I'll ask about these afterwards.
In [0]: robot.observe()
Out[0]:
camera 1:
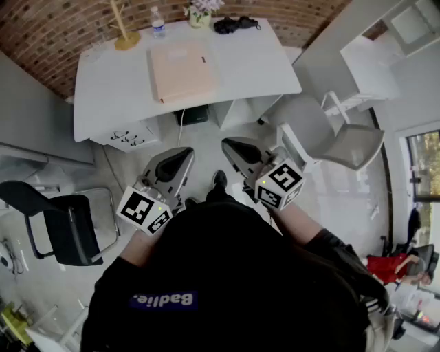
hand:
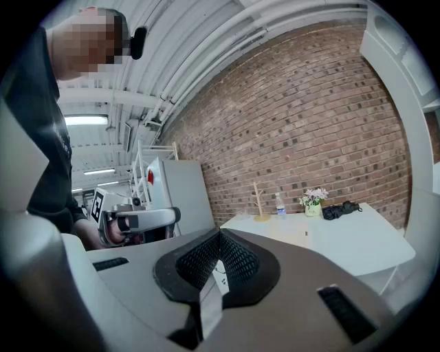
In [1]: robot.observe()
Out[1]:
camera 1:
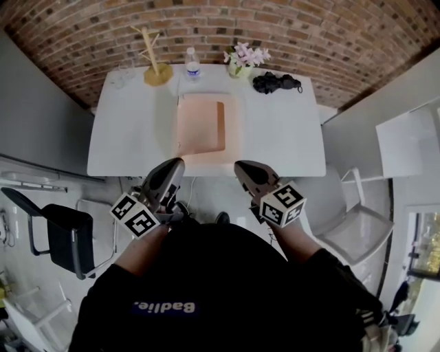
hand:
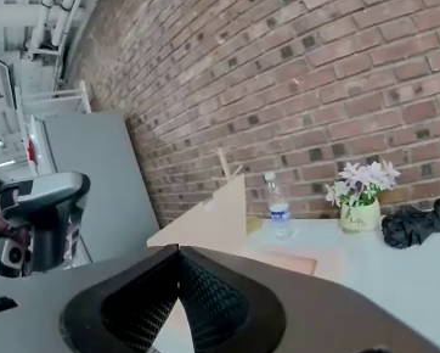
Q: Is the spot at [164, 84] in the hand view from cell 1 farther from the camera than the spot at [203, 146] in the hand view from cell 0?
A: No.
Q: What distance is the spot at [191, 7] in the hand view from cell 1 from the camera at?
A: 61 cm.
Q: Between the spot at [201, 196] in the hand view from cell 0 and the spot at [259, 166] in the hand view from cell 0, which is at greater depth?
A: The spot at [201, 196] in the hand view from cell 0.
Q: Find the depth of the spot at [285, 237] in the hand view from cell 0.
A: 51 cm.
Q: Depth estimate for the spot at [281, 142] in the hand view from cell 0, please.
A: 77 cm.
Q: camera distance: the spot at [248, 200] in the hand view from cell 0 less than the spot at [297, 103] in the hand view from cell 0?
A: No.
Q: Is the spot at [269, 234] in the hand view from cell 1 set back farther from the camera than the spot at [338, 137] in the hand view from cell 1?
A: Yes.
